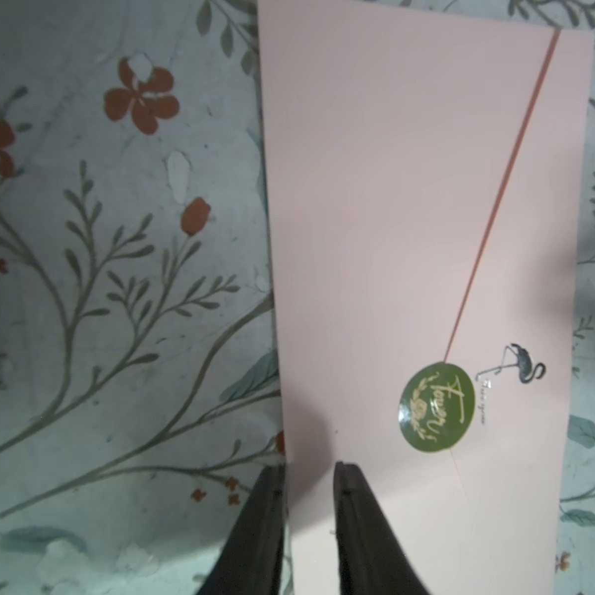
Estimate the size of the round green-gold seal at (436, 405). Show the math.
Real size ≈ 2.8 cm
Edges: (420, 450), (453, 364)
Size in the image = √((453 - 420)² + (450 - 364)²) = 92 px
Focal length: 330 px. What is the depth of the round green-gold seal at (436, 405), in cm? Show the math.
Distance = focal length · real size / size in the image = 330 · 2.8 / 92 = 10.0 cm
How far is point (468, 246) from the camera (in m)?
0.104
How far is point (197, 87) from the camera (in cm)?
8.2
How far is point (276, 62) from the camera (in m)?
0.085
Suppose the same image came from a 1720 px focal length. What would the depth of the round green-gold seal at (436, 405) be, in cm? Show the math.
Distance = focal length · real size / size in the image = 1720 · 2.8 / 92 = 52.3 cm
